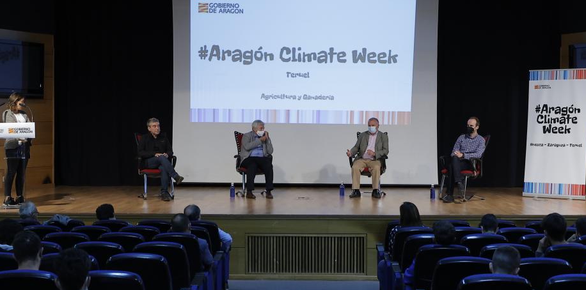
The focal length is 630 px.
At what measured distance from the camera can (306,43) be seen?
9326 mm

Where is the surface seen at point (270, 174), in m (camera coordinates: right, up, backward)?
(-0.29, -0.39, -8.24)

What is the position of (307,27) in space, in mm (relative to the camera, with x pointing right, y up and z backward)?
(213, 1749, -9342)

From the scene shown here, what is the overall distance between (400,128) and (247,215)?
3814mm

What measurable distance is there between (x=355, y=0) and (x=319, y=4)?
54 cm

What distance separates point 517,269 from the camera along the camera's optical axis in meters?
2.93

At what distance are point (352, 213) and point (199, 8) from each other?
434 cm

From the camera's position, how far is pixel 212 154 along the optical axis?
31.5 feet

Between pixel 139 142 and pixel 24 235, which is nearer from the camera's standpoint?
pixel 24 235

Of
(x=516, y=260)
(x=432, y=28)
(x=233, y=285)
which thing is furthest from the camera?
(x=432, y=28)

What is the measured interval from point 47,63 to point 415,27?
18.6 feet

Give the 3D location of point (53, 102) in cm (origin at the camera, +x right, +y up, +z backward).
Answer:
(-375, 67, -982)

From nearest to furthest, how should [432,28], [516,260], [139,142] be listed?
[516,260] → [139,142] → [432,28]

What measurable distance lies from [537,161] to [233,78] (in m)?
4.40

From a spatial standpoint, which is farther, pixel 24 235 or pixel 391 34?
pixel 391 34

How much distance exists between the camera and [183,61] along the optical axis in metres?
9.43

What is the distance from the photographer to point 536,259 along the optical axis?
125 inches

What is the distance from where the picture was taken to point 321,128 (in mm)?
9467

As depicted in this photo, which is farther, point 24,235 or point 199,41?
point 199,41

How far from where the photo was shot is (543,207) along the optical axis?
742cm

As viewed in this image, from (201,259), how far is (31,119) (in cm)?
573

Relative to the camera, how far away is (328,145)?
31.3 feet

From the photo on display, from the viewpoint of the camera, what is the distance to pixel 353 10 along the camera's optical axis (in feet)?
30.7
